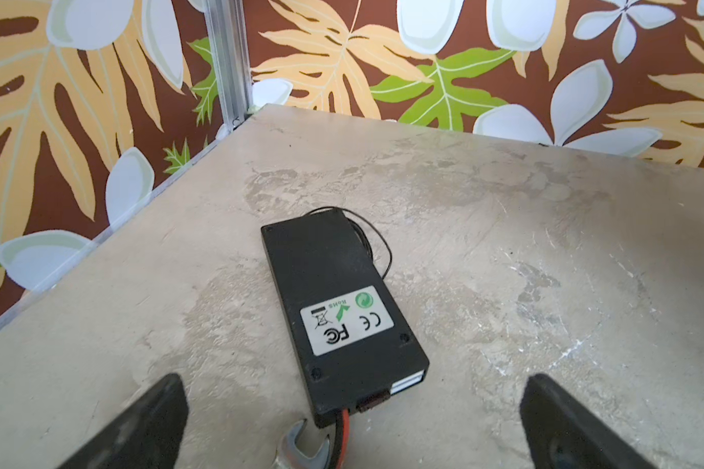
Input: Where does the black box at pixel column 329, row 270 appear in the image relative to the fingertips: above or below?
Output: Above.
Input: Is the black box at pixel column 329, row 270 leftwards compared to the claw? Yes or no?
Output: Yes.
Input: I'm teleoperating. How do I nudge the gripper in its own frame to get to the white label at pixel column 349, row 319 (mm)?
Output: Left 4 mm, down 66 mm, forward 92 mm.
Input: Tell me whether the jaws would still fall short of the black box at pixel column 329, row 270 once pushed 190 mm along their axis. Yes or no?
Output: No.
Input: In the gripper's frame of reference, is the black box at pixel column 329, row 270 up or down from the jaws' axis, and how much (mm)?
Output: Down 58 mm.
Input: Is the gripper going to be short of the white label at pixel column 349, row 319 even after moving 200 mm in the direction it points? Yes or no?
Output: No.
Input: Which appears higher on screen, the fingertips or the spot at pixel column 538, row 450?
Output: The fingertips.
